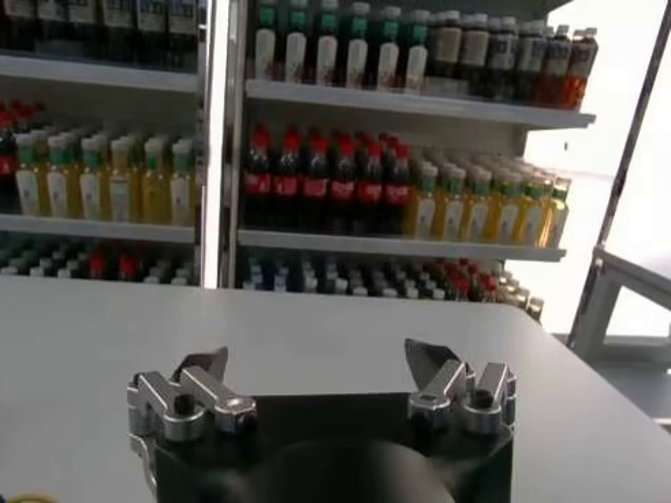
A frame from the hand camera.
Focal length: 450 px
In the comparison between point (570, 362) and point (526, 192), the closer to the camera is point (570, 362).
In the comparison between point (0, 166) and point (257, 388), the closer to the camera is point (257, 388).
The distance from point (592, 332) to point (570, 362) is 700 millimeters.
As far as I can tell, point (517, 86) is 1171 millimeters from the camera.
Relative to the camera, point (96, 227) sits at a depth of 1066 millimeters.
From the lens, point (592, 332) is about 1134 millimeters away.
